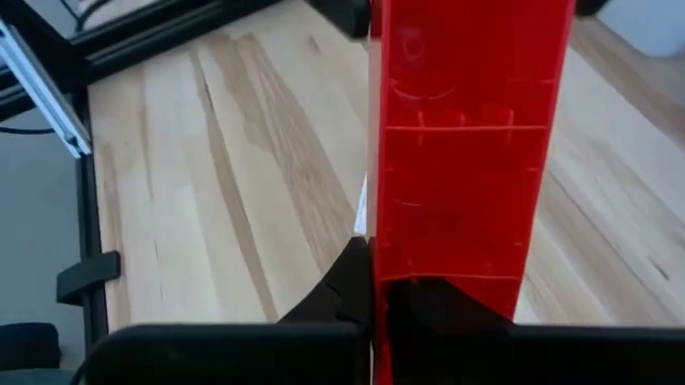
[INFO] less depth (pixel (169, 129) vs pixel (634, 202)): pixel (634, 202)
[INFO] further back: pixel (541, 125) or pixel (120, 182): pixel (120, 182)
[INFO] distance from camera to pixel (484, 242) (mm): 78
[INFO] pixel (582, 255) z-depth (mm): 259
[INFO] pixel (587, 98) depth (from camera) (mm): 313
